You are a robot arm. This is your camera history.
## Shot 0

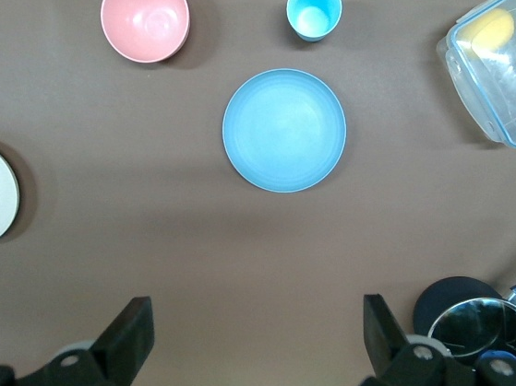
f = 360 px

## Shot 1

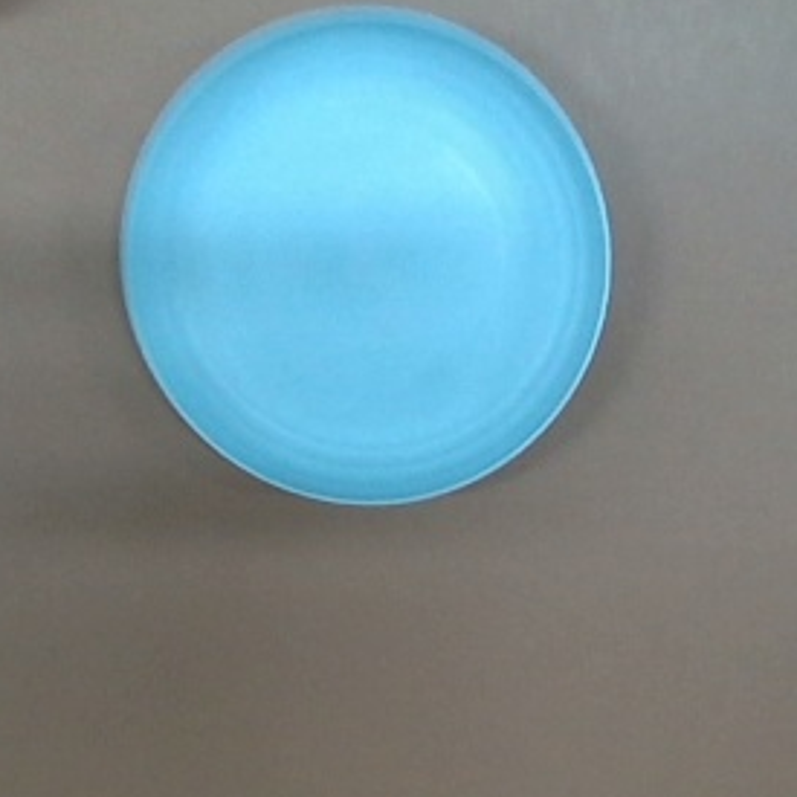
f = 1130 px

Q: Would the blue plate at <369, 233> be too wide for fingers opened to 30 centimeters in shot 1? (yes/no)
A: No
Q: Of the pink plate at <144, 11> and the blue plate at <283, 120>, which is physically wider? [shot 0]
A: The blue plate
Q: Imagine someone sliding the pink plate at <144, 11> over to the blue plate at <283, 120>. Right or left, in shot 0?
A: Right
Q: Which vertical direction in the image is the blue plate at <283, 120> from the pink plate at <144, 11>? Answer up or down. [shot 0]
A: Down
